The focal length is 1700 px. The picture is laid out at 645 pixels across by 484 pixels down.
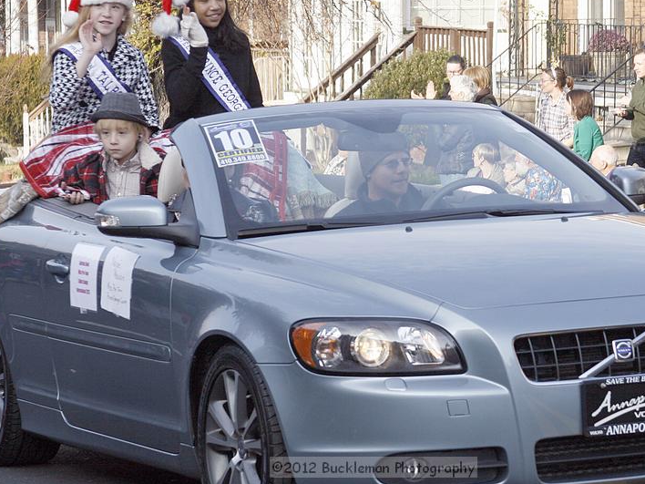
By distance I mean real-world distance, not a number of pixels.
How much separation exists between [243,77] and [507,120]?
2.39 meters

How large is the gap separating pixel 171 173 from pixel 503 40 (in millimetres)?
27272

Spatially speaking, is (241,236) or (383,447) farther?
(241,236)

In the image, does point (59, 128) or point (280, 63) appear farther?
point (280, 63)

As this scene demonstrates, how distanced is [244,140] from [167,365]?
0.98 m

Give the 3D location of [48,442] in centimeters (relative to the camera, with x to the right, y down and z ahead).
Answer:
(-123, 90, 763)

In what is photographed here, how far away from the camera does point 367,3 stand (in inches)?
1150

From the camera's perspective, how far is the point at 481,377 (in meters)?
5.11

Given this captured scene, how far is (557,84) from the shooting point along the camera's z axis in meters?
16.9

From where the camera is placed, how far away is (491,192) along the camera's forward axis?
6475mm

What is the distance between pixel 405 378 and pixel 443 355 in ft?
0.44

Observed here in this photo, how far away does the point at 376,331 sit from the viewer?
5.19 metres

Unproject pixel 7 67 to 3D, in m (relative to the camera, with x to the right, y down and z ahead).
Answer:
(-7.30, -4.04, 39.67)

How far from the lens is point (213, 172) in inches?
250

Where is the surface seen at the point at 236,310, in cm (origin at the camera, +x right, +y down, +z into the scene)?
(-28, 22, 559)

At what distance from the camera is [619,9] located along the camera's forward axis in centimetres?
3186

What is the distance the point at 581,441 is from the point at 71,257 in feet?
8.13

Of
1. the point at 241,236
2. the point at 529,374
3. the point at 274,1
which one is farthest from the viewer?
the point at 274,1

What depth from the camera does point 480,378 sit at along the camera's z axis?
201 inches

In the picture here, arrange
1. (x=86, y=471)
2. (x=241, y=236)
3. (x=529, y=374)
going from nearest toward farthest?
(x=529, y=374), (x=241, y=236), (x=86, y=471)

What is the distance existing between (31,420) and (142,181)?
3.85 ft

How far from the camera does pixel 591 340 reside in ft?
17.0

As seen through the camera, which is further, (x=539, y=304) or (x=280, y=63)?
(x=280, y=63)
